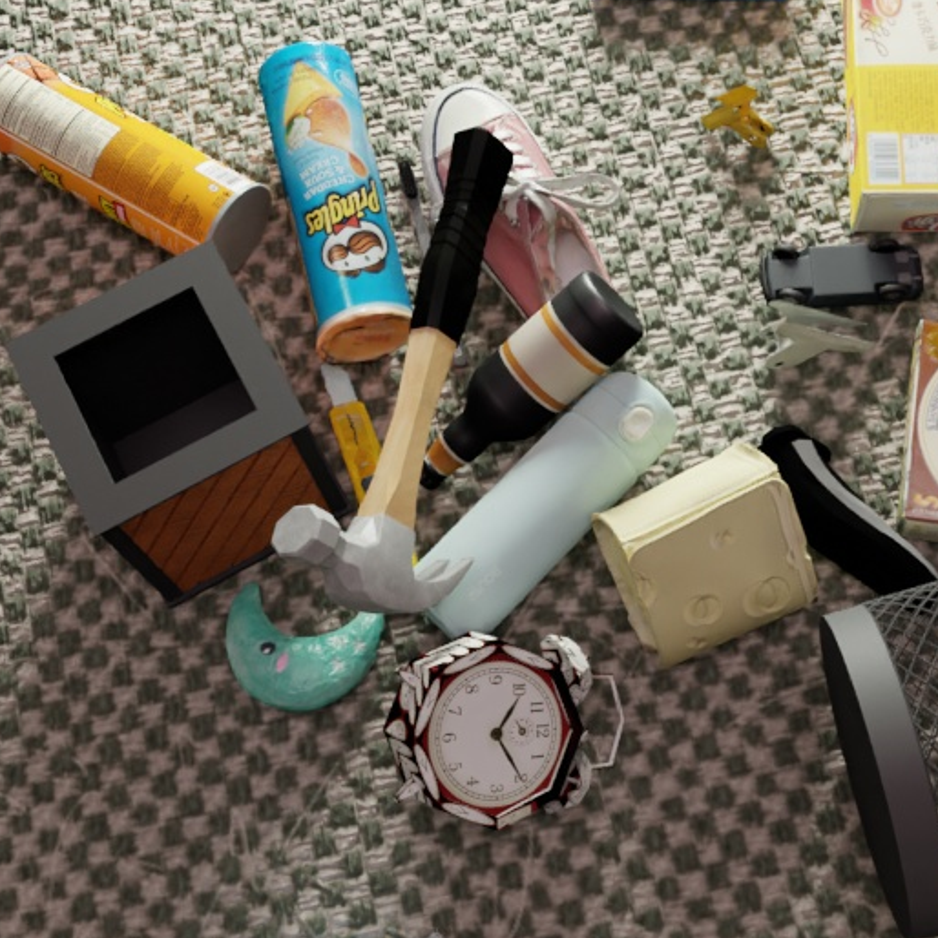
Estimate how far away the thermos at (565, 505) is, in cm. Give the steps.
Edge pixels: (654, 388), (432, 623)
Real size across the line of sight: about 21.1 cm
Size in pixels = sqrt((654 - 432)^2 + (623 - 388)^2) = 323 px
Focal length: about 1670 px
Depth = focal length * real size / size in pixels = 1670 * 21.1 / 323 = 109.1 cm
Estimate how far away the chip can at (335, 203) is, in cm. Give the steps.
Edge pixels: (302, 41), (371, 360)
Real size across the line of sight: about 23.0 cm
Size in pixels = sqrt((371 - 302)^2 + (360 - 41)^2) = 326 px
Depth = focal length * real size / size in pixels = 1670 * 23.0 / 326 = 117.8 cm
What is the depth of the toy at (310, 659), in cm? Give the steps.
Edge pixels: (226, 621), (376, 660)
Real size across the line of sight: about 10.1 cm
Size in pixels = sqrt((376 - 226)^2 + (660 - 621)^2) = 155 px
Depth = focal length * real size / size in pixels = 1670 * 10.1 / 155 = 108.8 cm
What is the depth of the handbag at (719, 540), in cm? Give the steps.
Edge pixels: (616, 589), (797, 510)
Real size across the line of sight: about 12.6 cm
Size in pixels = sqrt((797 - 616)^2 + (589 - 510)^2) = 197 px
Depth = focal length * real size / size in pixels = 1670 * 12.6 / 197 = 106.8 cm
